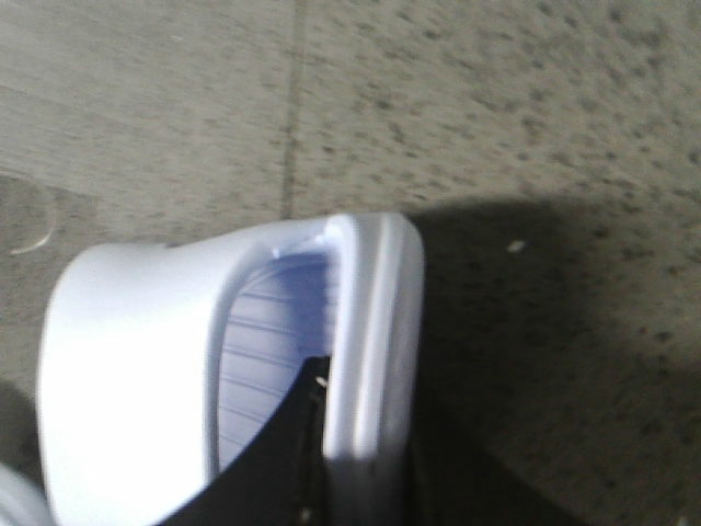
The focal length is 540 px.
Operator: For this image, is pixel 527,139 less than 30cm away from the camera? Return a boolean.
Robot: True
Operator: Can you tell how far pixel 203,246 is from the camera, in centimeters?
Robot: 13.1cm
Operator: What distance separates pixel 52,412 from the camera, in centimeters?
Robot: 13.9cm
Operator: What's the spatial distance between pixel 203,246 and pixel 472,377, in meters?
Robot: 0.076m
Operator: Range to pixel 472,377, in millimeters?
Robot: 141mm
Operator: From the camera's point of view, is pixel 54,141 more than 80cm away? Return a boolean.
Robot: False
